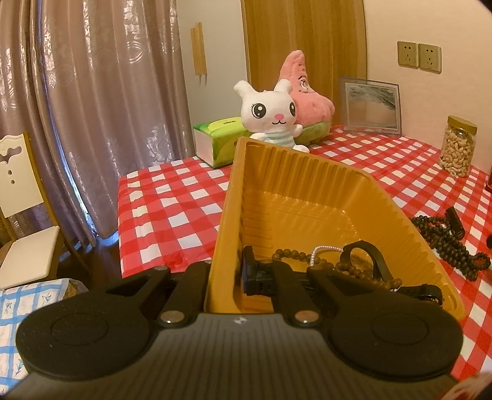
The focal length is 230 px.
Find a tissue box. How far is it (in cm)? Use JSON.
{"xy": [216, 139], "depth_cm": 44.2}
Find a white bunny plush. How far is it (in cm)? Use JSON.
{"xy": [267, 113], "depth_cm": 40.8}
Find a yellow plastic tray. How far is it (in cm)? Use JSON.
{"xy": [291, 199], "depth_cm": 32.4}
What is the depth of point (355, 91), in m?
0.59
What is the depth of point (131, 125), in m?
1.19
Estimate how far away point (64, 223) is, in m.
1.16
